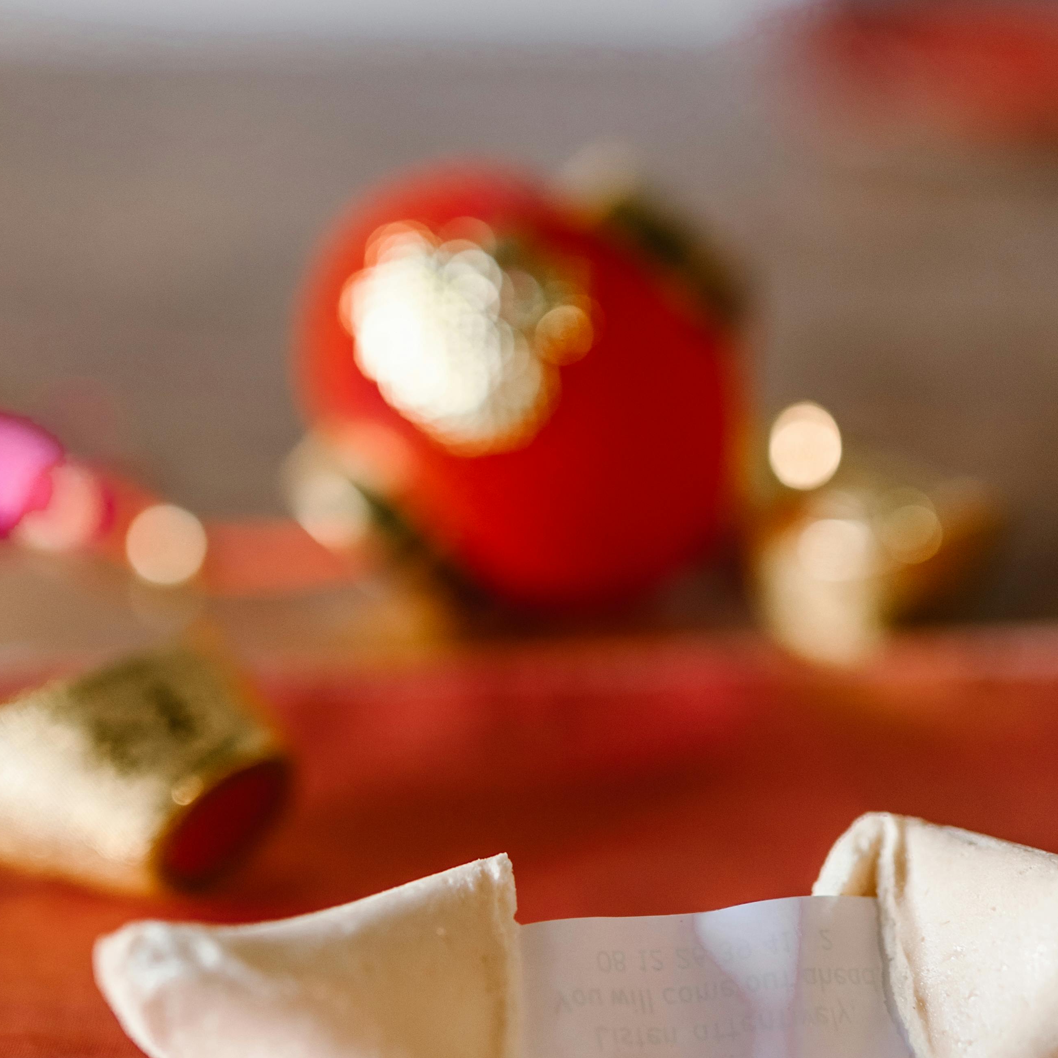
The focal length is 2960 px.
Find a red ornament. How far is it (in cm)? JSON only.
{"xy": [529, 384], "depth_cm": 31.8}
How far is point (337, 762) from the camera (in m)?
0.289
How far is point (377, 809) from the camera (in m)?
0.282
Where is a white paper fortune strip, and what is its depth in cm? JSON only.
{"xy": [704, 995], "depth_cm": 23.1}
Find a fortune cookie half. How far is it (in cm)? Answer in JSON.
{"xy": [364, 1033], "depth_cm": 21.7}
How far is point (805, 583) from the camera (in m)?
0.344
